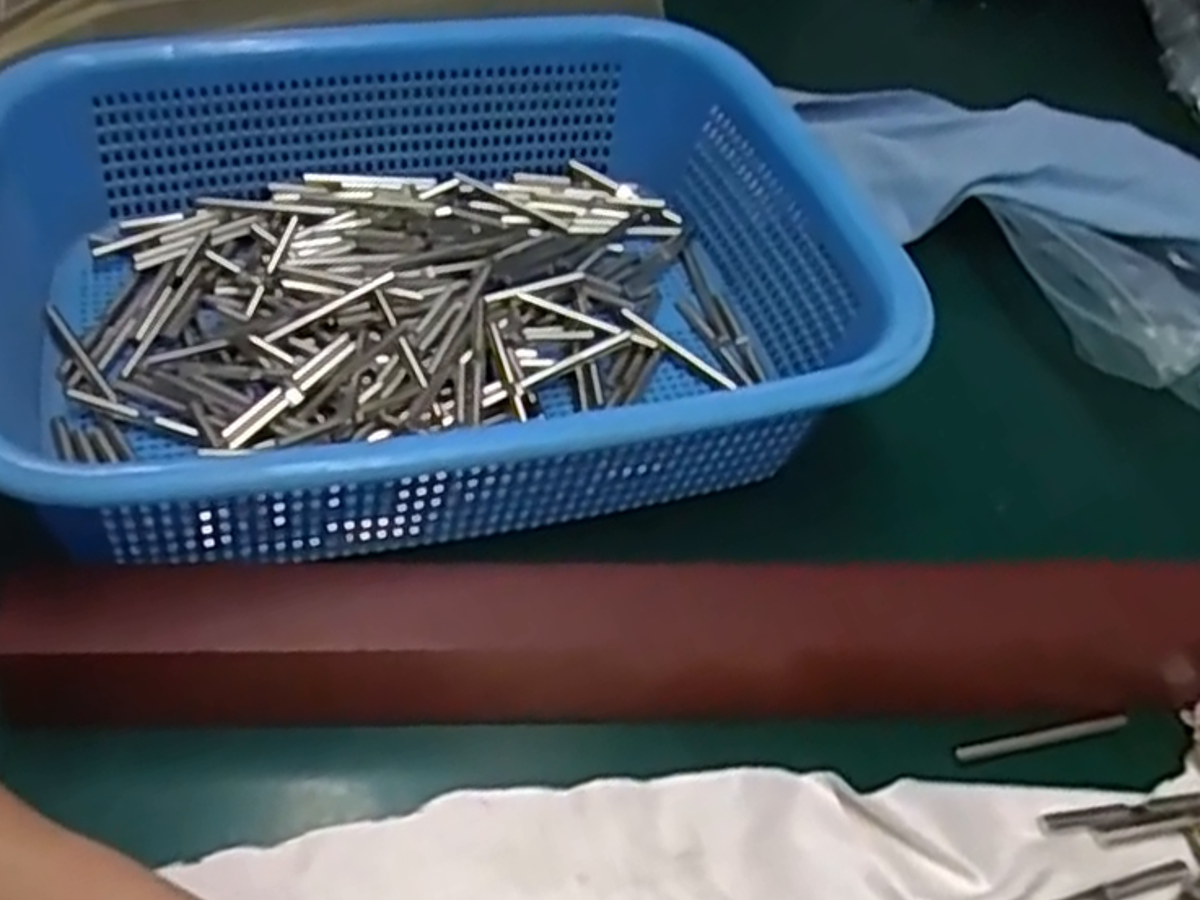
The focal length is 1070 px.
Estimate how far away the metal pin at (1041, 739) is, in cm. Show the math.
Edges: (954, 757), (1128, 720)
Real size ≈ 4.9 cm
Size in pixels = √((1128 - 954)² + (757 - 720)²) = 178 px
Distance from the camera = focal length · real size / size in pixels = 1070 · 4.9 / 178 = 29.5 cm
